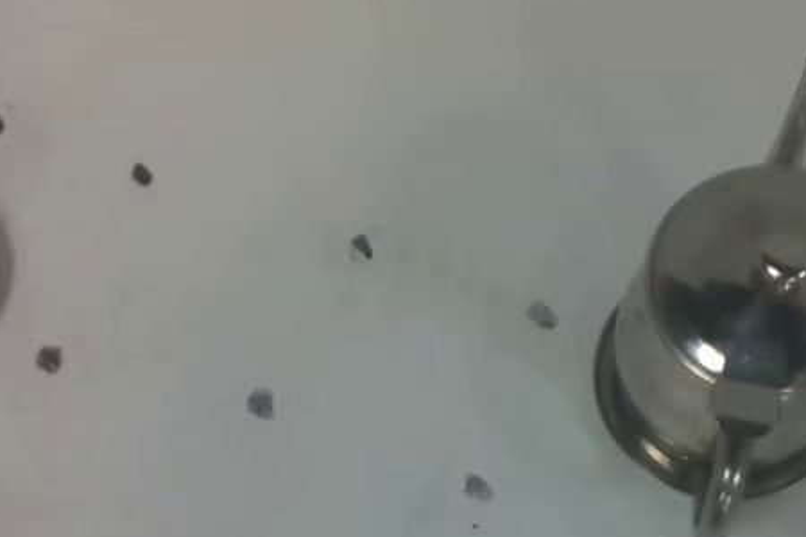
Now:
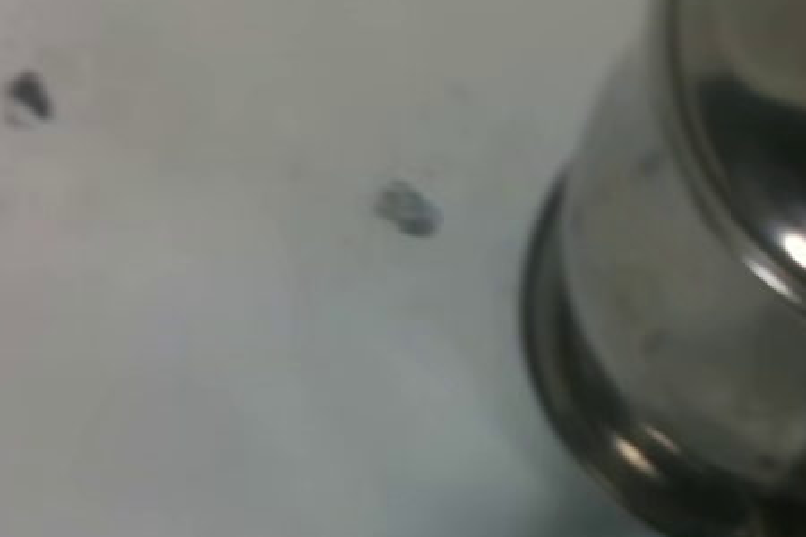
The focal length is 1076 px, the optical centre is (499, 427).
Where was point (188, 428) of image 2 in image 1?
[431, 414]
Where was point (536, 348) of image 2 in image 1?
[601, 387]
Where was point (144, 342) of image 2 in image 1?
[412, 372]
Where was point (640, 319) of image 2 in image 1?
[641, 373]
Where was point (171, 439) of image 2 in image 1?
[423, 418]
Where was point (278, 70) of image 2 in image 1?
[484, 243]
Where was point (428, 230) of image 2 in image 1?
[552, 325]
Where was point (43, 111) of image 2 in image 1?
[369, 256]
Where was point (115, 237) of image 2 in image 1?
[401, 321]
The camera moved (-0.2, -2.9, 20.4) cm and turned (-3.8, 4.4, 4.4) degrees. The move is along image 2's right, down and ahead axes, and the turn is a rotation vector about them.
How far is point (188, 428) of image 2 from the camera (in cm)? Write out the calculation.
Same point in image 1: (431, 414)
Lens distortion: small
Without the rotation = (431, 414) rotated by (3.8, -4.4, -4.4) degrees = (344, 351)
Parallax in x = 344 - 188 = 156 px
Pixels from centre = 344 - 499 = -155 px
Depth = (focal length · move right - pixels from centre · move ahead) / parallax = (1076 · (-0.2) - (-155) · 20.4) / 156 = (-215.2 - (-3162)) / 156 = 2946.8 / 156 = 18.9 cm
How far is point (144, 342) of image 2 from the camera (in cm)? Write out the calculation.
Same point in image 1: (412, 372)
Lens distortion: small
Without the rotation = (412, 372) rotated by (3.8, -4.4, -4.4) degrees = (321, 309)
Parallax in x = 321 - 144 = 177 px
Pixels from centre = 321 - 499 = -178 px
Depth = (focal length · move right - pixels from centre · move ahead) / parallax = (1076 · (-0.2) - (-178) · 20.4) / 177 = (-215.2 - (-3631.2)) / 177 = 3416 / 177 = 19.3 cm
